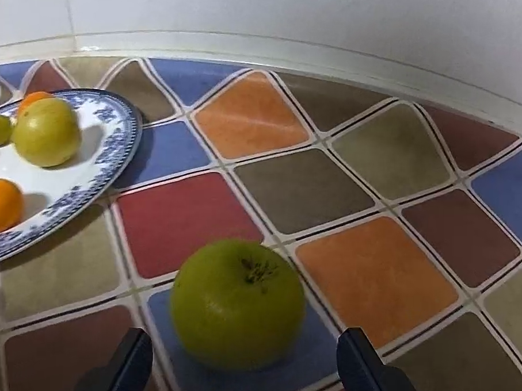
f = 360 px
If the camera wanted to lean toward the blue-patterned plate at (119, 153), which way would it lean, left or right?
Options: left | right
left

If you pull the blue-patterned plate at (119, 153) toward the centre of the photo, on which side of it are you, right or left?
Options: left | right
right

